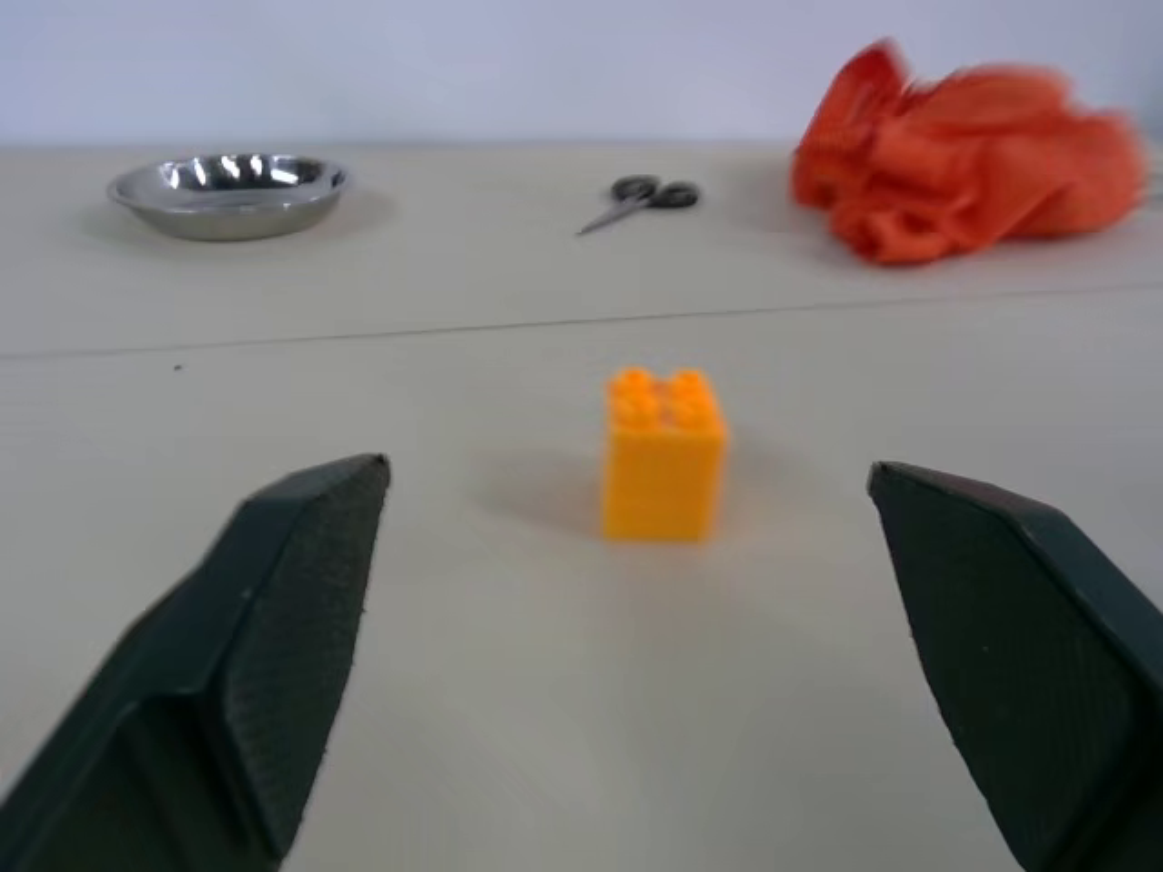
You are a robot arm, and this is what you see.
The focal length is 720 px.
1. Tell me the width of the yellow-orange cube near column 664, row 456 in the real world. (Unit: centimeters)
Around 3.3 centimeters across.
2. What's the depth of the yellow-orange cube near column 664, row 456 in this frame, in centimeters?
It's roughly 20.7 centimeters from the lens.
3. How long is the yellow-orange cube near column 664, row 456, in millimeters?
Somewhere around 52 millimeters.
